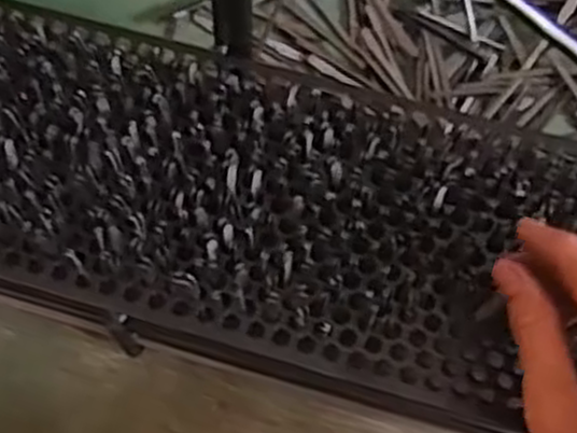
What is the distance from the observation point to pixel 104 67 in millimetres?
405

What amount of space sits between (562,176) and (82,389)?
0.26 meters

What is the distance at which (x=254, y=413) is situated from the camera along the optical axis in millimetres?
423

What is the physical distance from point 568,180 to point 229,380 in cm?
19.2

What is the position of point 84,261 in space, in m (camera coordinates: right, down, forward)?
(-0.095, 0.021, 0.380)

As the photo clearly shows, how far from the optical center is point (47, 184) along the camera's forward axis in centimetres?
38.1

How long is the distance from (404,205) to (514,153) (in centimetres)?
6.0

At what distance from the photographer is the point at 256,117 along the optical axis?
0.39m

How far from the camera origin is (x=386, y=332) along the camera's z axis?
1.224ft

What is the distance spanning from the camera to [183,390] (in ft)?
1.40

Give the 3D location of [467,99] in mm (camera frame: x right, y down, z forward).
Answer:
(100, -65, 484)

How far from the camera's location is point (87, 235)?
0.38 m

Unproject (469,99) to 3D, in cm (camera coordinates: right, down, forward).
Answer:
(10.1, -6.5, 48.4)

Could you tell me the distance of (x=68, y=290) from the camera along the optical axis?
0.38 meters

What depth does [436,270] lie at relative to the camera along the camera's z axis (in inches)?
15.06
